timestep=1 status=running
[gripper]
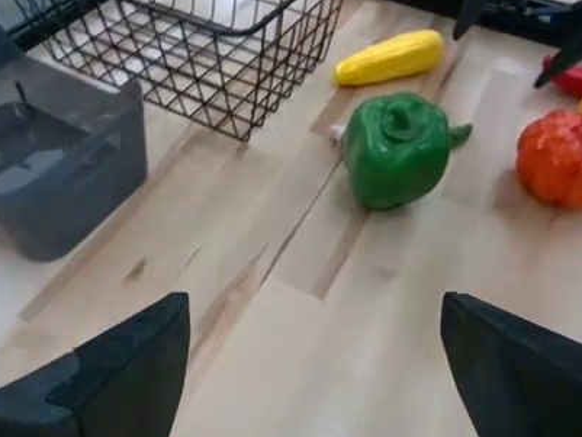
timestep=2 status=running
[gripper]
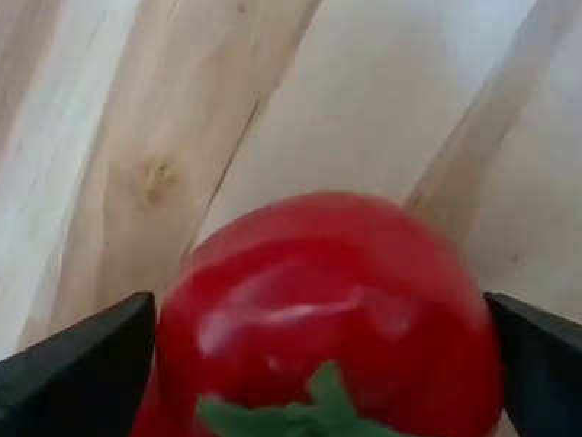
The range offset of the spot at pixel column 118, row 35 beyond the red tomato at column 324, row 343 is 50 mm.
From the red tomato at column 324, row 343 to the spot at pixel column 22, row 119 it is 118 mm.
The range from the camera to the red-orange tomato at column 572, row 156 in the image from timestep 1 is 364 mm.
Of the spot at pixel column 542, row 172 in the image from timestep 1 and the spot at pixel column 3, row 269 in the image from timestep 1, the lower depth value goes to the spot at pixel column 3, row 269 in the image from timestep 1.
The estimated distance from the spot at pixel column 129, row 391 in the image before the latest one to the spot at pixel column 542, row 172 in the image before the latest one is 386 mm.
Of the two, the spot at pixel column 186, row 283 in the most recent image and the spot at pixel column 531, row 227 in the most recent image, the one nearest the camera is the spot at pixel column 186, row 283 in the most recent image.
